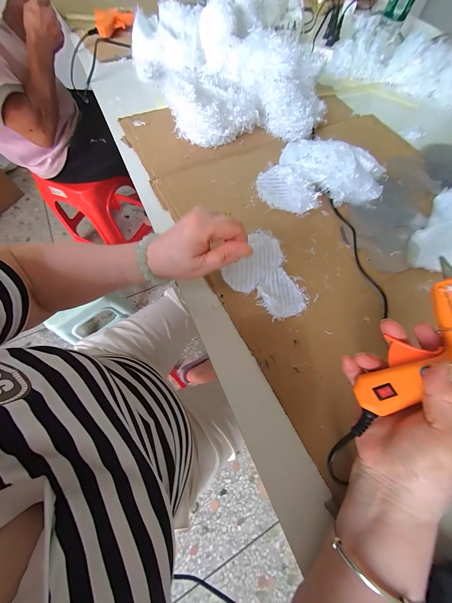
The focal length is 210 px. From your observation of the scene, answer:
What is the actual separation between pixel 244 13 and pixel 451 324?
2.655 ft

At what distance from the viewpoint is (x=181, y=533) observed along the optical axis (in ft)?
2.500

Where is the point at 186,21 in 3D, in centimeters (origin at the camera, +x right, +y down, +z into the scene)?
(-9.9, -71.1, 52.6)

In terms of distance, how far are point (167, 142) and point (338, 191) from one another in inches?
12.98

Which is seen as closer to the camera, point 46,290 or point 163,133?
point 46,290

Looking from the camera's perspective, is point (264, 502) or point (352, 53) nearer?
point (352, 53)

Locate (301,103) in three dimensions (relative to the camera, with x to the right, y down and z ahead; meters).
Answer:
(0.146, -0.386, 0.403)

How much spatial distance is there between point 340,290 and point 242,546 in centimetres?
103.9

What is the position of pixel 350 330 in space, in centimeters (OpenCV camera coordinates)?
(16.9, 4.0, 28.0)

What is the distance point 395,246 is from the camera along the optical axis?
0.331 metres

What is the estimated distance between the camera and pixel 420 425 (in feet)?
0.512

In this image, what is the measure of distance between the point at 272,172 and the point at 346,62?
1.640 feet

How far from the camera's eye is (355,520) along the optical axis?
171 millimetres

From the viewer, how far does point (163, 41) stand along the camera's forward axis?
1.661ft

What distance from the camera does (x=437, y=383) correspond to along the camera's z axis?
156mm

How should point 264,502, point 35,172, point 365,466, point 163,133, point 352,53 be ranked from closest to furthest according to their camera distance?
point 365,466
point 163,133
point 352,53
point 35,172
point 264,502

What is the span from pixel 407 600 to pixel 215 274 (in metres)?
0.317

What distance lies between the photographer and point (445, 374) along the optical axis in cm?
15.5

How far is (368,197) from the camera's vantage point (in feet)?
1.199

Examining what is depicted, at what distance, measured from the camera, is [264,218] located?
13.50 inches

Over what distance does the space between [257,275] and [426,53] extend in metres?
0.766

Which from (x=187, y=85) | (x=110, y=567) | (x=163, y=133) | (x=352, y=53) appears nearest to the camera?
(x=110, y=567)

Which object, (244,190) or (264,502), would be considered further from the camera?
(264,502)
